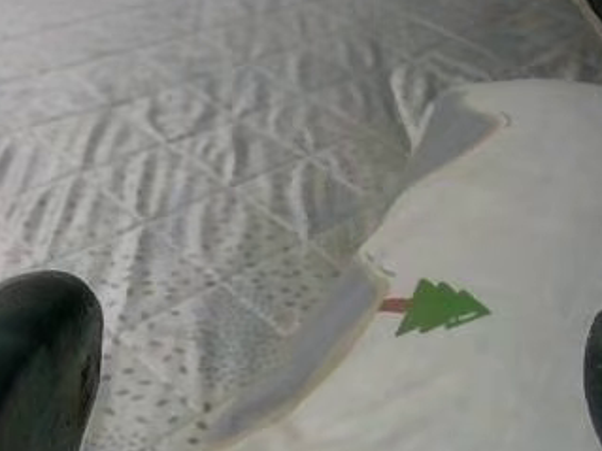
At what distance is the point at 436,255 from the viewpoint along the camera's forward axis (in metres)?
0.445

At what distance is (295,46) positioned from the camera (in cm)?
96.7

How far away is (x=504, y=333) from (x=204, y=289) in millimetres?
290

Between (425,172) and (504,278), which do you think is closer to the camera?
(504,278)

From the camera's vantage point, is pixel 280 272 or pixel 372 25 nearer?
pixel 280 272

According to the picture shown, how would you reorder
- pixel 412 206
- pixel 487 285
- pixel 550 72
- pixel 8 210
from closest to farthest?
pixel 487 285
pixel 412 206
pixel 8 210
pixel 550 72

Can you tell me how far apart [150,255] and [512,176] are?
11.87 inches

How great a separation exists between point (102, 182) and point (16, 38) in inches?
12.06

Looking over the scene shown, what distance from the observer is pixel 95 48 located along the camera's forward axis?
2.999 ft

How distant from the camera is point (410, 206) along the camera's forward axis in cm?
50.9

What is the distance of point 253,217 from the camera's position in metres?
0.694

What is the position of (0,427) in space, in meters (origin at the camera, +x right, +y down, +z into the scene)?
(-0.027, 0.018, 0.068)

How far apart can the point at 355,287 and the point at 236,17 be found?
0.644 metres

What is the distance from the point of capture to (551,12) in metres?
1.122

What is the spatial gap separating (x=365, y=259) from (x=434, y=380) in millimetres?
121

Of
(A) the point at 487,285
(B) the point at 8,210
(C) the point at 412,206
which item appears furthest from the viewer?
(B) the point at 8,210

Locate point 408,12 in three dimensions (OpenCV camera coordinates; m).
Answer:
(0.149, -0.291, 1.080)

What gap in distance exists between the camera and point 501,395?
0.359 m

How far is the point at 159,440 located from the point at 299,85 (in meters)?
0.503

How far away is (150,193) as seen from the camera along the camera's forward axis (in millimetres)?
705

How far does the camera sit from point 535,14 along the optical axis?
1111 millimetres

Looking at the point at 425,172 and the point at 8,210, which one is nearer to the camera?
the point at 425,172

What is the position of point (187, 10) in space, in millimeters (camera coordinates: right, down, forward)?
(-145, -276, 1019)
